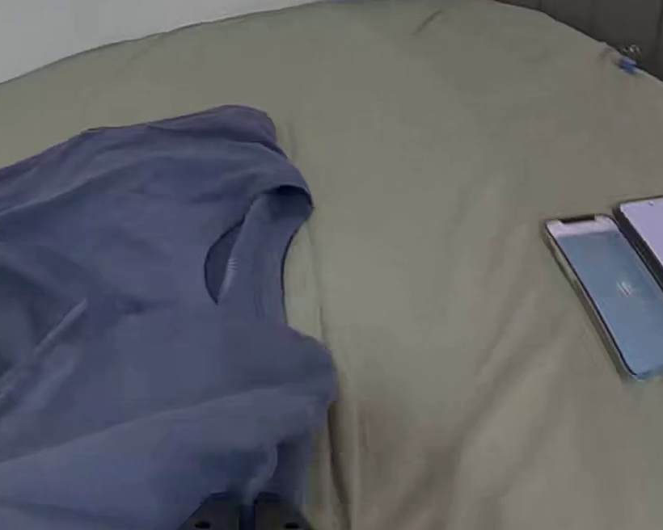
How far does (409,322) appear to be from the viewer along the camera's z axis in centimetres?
27.7

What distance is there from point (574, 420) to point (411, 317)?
0.114m

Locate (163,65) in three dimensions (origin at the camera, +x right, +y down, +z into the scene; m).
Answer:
(-0.270, -0.342, 0.695)

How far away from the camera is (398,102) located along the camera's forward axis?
489mm

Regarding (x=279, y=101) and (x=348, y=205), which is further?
(x=279, y=101)

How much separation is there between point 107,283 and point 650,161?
0.482 metres

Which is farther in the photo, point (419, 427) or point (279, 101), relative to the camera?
point (279, 101)

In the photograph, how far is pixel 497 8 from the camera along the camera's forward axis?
754 mm

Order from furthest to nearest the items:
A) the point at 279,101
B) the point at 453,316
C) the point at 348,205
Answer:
the point at 279,101, the point at 348,205, the point at 453,316

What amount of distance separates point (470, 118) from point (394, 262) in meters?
0.227

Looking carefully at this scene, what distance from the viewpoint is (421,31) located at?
2.233 feet

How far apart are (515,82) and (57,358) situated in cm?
54.2

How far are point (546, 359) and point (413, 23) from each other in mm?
658

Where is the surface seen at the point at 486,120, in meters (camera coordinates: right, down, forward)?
(0.161, -0.147, 0.445)

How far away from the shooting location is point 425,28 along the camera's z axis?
0.694 meters

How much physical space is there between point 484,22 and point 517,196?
0.500 meters

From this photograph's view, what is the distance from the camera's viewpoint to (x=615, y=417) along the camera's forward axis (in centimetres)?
22.1

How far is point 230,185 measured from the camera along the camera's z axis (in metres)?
0.325

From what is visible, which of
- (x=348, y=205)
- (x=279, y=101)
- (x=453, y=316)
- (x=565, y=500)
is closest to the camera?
(x=565, y=500)

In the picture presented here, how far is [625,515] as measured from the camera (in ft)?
0.597

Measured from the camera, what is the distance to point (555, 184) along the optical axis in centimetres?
36.8

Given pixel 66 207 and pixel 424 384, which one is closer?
pixel 424 384

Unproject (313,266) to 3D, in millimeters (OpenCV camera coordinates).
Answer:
(-12, 1, 313)
